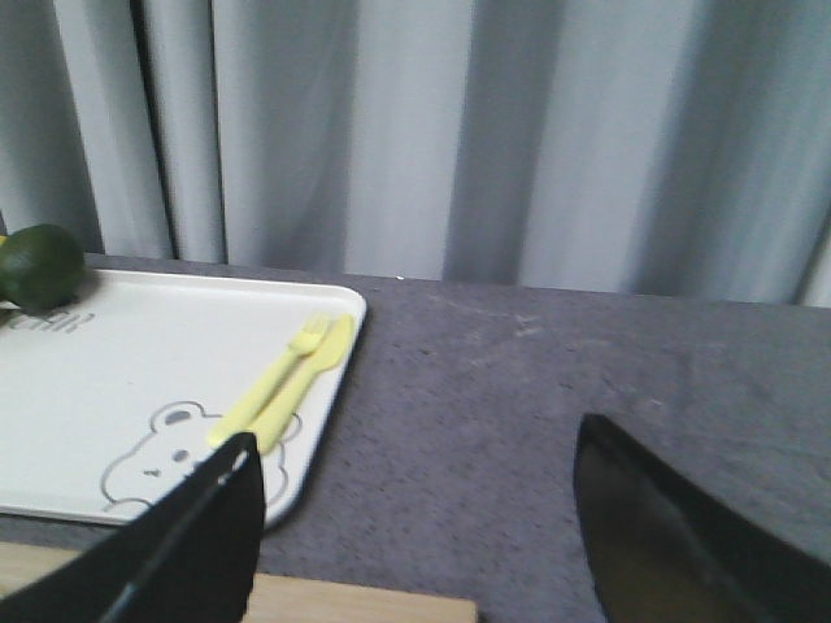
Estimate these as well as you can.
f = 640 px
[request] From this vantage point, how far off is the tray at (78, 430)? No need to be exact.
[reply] About 44cm
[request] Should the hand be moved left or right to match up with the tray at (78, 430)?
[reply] Left
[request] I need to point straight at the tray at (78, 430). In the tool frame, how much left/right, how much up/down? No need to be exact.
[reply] 23cm to the left and 17cm down
